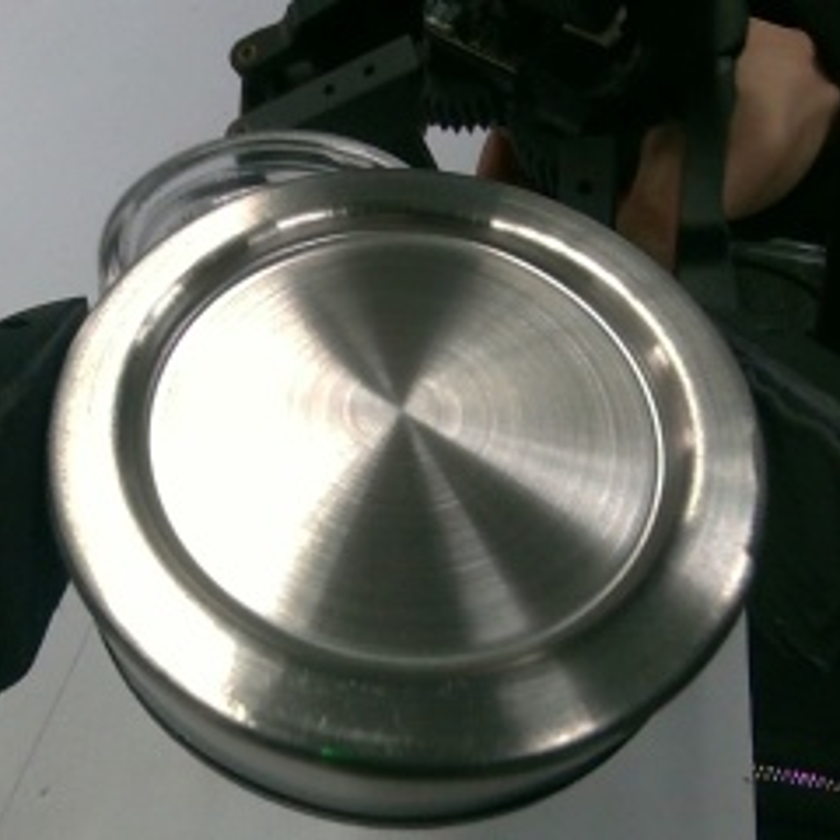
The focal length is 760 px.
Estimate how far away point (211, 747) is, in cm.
7.0
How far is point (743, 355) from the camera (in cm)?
9.2
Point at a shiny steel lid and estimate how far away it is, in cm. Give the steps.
Location: (404, 439)
Opposite edges: (54, 470), (757, 470)
Size in pixels = 757 − 54 = 703 px
True size ≈ 7.2 cm
Distance = focal length × true size ÷ size in pixels = 760 × 7.2 ÷ 703 = 7.8 cm
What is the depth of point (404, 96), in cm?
18.1
